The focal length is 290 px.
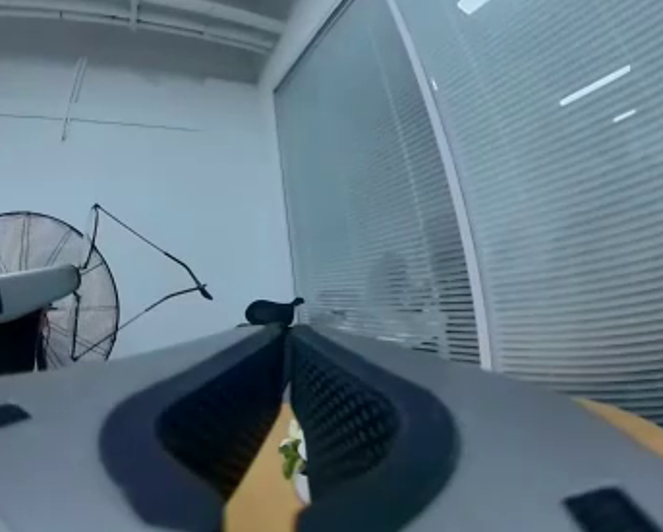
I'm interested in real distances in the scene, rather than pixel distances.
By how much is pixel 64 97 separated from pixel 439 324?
2.36m

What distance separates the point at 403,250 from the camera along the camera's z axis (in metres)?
1.07

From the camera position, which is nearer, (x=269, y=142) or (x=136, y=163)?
(x=136, y=163)

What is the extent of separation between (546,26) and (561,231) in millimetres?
529

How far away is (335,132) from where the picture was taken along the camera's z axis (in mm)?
1276

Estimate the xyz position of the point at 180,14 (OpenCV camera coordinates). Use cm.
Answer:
(-94.9, -154.0, 122.7)

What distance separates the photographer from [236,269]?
1.68m

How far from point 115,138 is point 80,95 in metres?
0.42

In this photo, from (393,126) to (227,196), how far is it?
1128 millimetres

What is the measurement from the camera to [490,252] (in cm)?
80.7

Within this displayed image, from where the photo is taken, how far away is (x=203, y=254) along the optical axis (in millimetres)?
1594

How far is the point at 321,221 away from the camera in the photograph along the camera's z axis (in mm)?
1460

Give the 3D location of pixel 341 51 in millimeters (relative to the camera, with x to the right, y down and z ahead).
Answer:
(72, -1014, 1149)

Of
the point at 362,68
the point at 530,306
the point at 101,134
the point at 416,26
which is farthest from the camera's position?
the point at 101,134

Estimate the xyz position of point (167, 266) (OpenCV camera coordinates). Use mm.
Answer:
(-901, 37, 1492)

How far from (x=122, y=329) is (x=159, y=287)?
11.88 inches

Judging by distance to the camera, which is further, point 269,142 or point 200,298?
point 269,142

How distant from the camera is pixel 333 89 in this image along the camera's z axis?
49.05 inches

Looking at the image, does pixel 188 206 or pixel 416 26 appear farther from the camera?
pixel 188 206

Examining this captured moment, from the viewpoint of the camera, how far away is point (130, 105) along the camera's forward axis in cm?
141.1

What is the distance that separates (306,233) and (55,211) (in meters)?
1.43

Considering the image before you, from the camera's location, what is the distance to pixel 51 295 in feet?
0.54

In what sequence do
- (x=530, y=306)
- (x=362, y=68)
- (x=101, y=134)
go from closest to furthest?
(x=530, y=306) < (x=362, y=68) < (x=101, y=134)
